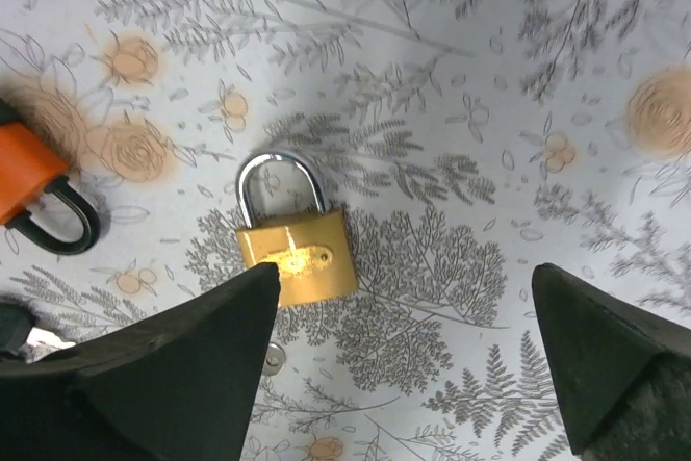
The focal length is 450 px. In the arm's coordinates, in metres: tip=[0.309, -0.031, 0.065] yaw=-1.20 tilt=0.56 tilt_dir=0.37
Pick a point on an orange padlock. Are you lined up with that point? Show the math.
Orange padlock: pixel (13, 169)
Going straight down, the gripper lands at: (407, 212)
Gap right in the picture ≈ -0.161 m
Gap up in the picture ≈ 0.028 m
Picture right, in the arm's axes = (cos(yaw), sin(yaw)) = (cos(-1.20), sin(-1.20)) = (0.362, -0.932)
Picture up, in the arm's axes = (-sin(yaw), cos(yaw)) = (0.932, 0.362)
Move = gap right × picture right + gap up × picture up = -0.161 × (0.362, -0.932) + 0.028 × (0.932, 0.362) = (-0.032, 0.160) m
New position = tip + move = (0.309, -0.031) + (-0.032, 0.160) = (0.277, 0.129) m
Distance to move = √((-0.032)² + 0.160²) = 0.163 m
Lined up (within 0.02 m)? 0.163 ≥ 0.02, so no
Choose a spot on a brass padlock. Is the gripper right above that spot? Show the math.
Brass padlock: pixel (301, 241)
Going straight down, the gripper lands at: (407, 212)
Gap right in the picture ≈ -0.047 m
Gap up in the picture ≈ -0.008 m
Picture right, in the arm's axes = (cos(yaw), sin(yaw)) = (cos(-1.20), sin(-1.20)) = (0.362, -0.932)
Picture up, in the arm's axes = (-sin(yaw), cos(yaw)) = (0.932, 0.362)
Move = gap right × picture right + gap up × picture up = -0.047 × (0.362, -0.932) + (-0.008) × (0.932, 0.362) = (-0.024, 0.041) m
New position = tip + move = (0.309, -0.031) + (-0.024, 0.041) = (0.285, 0.010) m
Distance to move = √((-0.024)² + 0.041²) = 0.048 m
Lined up (within 0.02 m)? 0.048 ≥ 0.02, so no
